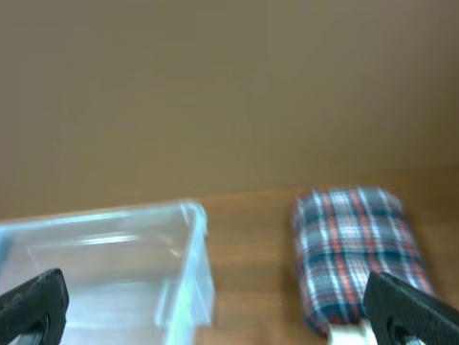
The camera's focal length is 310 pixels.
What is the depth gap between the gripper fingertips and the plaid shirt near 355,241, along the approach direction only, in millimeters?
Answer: Projected onto the approach axis, the distance from the fingertips to the plaid shirt near 355,241 comes to 249 millimeters.
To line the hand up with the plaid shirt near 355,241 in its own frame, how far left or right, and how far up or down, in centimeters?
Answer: The sideways and vertical offset from the gripper's axis to the plaid shirt near 355,241 is 16 centimeters to the right and 17 centimeters down.
